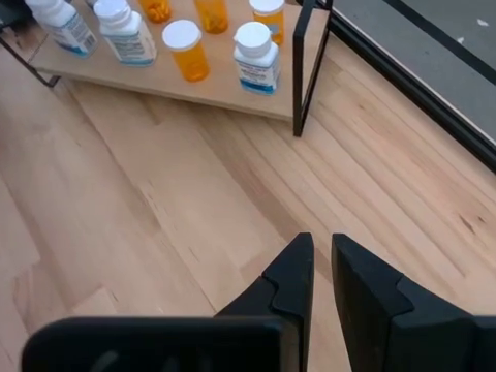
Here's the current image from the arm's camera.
Would a coin placed midway between the white bottle at (257, 51) and the white cap at (182, 34) be on the left of the white cap at (182, 34) in the photo?
A) no
B) yes
A
Suppose the image is rotated so its right edge becomes the top edge. Would the white cap at (182, 34) be above or below the white bottle at (257, 51)?
A) below
B) above
A
